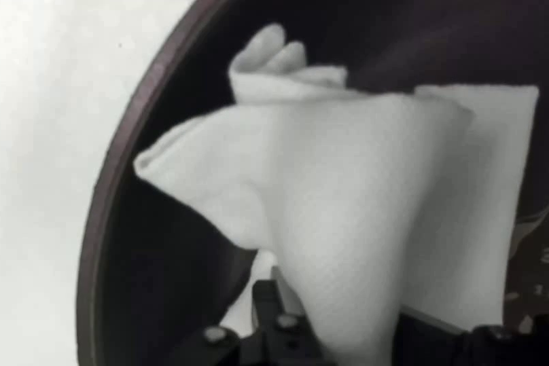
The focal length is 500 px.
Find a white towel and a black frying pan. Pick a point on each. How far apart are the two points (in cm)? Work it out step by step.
White towel: at (355, 181), depth ≈ 12.5 cm
Black frying pan: at (162, 268), depth ≈ 18.4 cm
Difference in the image plane ≈ 6.0 cm
Depth difference = 18.4 - 12.5 = 5.9 cm
Total distance = sqrt(difference in the image plane^2 + depth difference^2) = sqrt(6.0^2 + 5.9^2) = 8.4 cm
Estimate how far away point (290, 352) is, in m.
0.11
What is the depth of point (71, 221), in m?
0.22
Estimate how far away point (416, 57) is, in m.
0.17
